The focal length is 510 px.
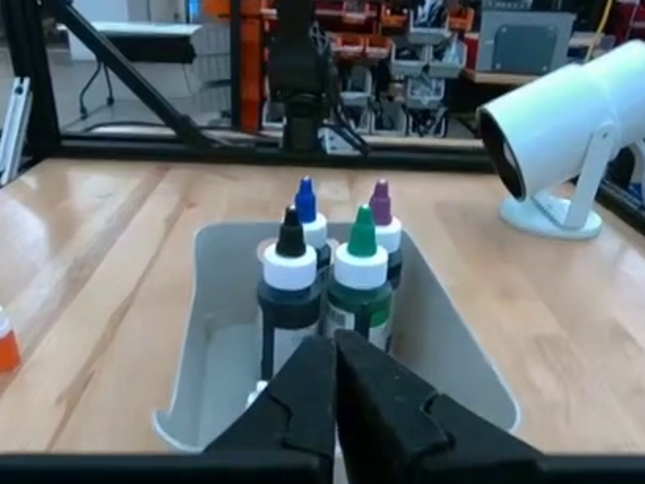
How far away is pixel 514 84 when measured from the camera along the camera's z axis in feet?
7.202

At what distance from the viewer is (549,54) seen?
7.007 ft

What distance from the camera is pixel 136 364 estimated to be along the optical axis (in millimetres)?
322

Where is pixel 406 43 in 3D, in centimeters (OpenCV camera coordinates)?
(33.1, -79.9, 212.9)

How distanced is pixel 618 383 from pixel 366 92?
6.658 feet

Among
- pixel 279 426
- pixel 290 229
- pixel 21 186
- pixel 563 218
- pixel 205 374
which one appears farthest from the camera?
pixel 21 186

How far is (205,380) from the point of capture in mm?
312

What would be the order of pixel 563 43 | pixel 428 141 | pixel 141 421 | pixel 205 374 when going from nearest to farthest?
pixel 141 421, pixel 205 374, pixel 428 141, pixel 563 43

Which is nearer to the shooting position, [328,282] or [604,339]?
[328,282]

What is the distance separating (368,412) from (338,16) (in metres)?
2.294

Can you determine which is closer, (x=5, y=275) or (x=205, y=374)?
(x=205, y=374)

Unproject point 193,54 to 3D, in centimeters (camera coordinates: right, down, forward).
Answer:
(-67.4, -97.1, 264.7)

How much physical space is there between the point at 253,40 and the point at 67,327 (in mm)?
2339

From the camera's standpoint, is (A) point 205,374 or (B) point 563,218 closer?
(A) point 205,374

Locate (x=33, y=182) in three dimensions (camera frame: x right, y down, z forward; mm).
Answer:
(-353, -73, 603)

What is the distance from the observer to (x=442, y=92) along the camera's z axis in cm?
218.0

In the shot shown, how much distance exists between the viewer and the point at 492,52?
7.077 feet

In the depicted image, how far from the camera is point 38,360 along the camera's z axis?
0.318 m

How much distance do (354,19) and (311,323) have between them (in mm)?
2116

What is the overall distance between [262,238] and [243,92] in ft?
7.712

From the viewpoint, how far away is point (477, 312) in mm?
405

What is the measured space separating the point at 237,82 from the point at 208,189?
6.711 feet

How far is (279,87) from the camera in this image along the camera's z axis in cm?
67.3
